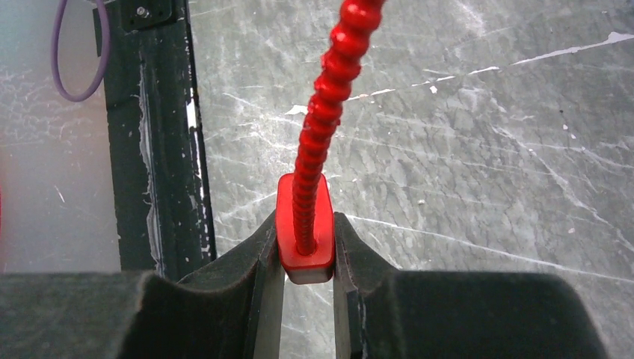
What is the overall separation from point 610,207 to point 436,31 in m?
0.226

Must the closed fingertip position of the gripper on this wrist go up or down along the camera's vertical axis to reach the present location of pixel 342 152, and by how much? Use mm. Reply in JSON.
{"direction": "up", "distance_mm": 45}

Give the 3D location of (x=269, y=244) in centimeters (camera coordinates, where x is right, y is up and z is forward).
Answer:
(-1.7, -2.1, 10.1)

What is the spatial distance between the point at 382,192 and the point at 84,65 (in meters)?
0.408

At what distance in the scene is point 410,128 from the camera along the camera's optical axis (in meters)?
0.323

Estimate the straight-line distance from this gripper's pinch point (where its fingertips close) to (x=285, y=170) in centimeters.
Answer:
20.3

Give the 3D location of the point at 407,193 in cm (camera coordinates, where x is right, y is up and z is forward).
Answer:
(8.4, -1.5, 31.9)

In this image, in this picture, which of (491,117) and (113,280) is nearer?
(113,280)

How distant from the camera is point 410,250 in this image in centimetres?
31.5

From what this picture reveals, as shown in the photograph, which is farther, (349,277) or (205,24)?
(205,24)

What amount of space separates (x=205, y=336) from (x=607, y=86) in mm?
379

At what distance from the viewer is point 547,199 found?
293 millimetres

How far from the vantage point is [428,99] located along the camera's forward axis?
1.054 feet

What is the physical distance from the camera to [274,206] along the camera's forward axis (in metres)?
0.347

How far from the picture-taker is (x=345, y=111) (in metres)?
0.338

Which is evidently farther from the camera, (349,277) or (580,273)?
(580,273)

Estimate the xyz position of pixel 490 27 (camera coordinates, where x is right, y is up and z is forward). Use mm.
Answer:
(164, 147, 314)

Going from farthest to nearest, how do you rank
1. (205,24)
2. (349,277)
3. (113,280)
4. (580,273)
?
(205,24) → (580,273) → (349,277) → (113,280)

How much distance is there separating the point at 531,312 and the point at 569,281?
0.331m

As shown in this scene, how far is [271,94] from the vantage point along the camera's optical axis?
1.172 feet

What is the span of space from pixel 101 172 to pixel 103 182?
14mm

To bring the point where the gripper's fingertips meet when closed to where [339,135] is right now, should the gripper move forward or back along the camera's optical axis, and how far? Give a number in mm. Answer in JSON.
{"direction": "forward", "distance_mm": 188}

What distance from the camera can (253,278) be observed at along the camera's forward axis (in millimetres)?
78

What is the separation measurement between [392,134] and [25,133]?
1.557 feet

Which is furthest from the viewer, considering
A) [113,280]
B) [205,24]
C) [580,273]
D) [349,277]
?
[205,24]

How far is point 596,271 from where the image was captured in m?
0.281

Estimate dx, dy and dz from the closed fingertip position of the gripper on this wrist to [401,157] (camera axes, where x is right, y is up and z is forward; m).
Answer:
(0.084, 0.039, 0.174)
